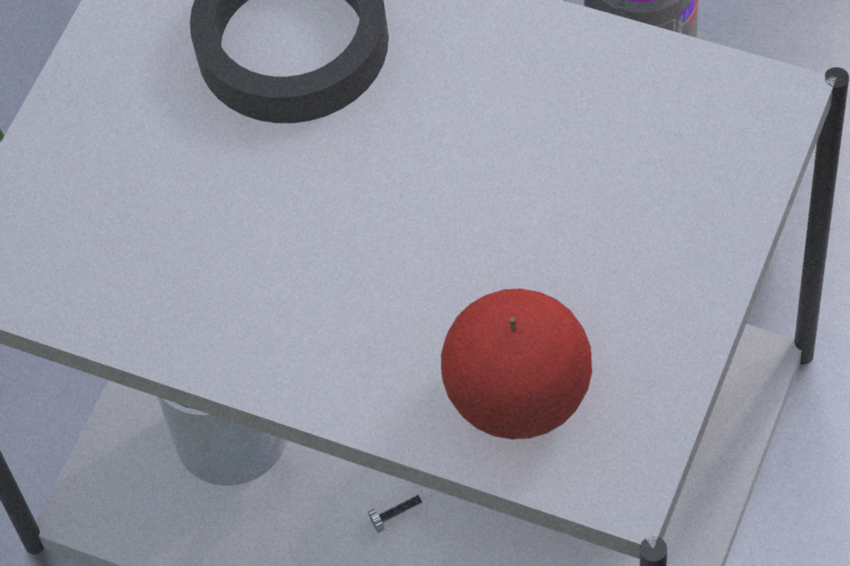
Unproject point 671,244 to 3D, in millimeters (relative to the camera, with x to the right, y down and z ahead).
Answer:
(122, -19, 1248)

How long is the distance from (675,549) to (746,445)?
0.265ft

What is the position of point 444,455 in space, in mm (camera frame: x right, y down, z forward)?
(9, 82, 1199)

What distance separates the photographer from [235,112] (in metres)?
1.306

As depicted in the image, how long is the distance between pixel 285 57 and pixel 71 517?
1.151ft

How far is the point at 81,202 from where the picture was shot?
1.286 meters

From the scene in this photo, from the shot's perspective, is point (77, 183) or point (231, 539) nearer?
point (77, 183)

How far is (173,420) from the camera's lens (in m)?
1.459

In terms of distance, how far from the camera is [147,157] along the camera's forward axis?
51.04 inches

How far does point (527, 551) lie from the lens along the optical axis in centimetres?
147.9

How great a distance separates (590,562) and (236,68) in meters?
0.381

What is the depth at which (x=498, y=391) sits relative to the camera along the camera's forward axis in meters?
1.151

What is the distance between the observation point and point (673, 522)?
148.2 centimetres

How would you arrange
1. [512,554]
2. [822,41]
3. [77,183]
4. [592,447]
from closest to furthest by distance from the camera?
[592,447], [77,183], [512,554], [822,41]

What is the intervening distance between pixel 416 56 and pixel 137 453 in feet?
1.158

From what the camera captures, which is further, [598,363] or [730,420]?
[730,420]

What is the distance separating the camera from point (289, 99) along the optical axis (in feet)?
4.205
